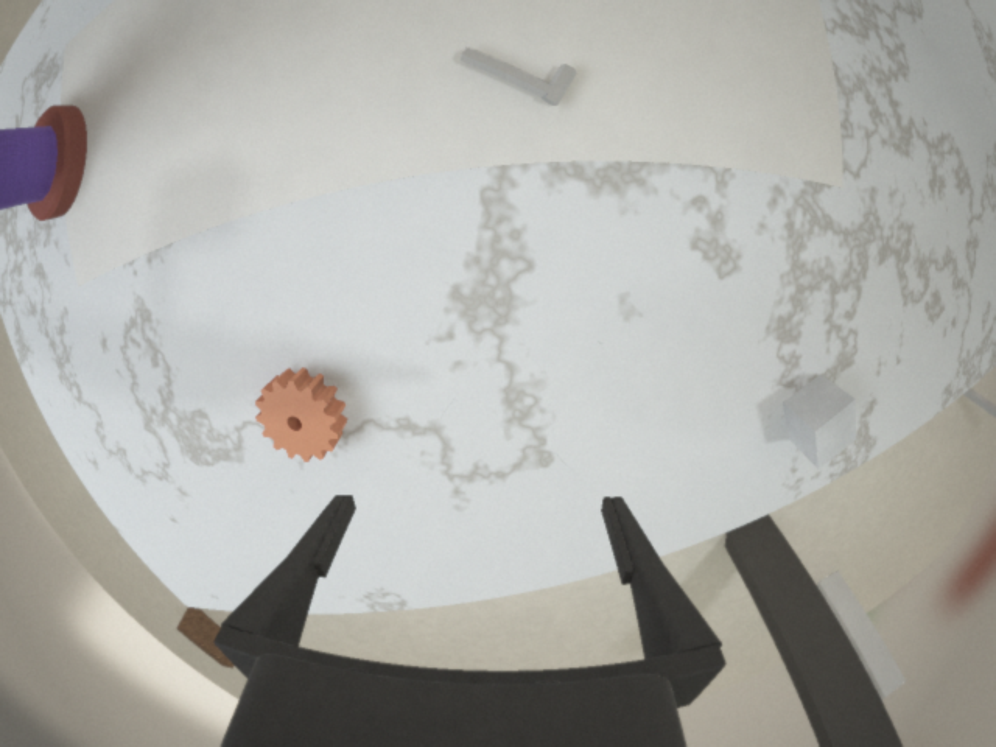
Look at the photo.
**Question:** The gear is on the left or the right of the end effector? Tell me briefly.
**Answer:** Left!

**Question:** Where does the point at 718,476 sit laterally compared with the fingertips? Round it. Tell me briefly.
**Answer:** Roughly 6 inches to the right.

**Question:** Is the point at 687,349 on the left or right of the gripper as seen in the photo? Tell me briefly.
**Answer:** Hmm, right.

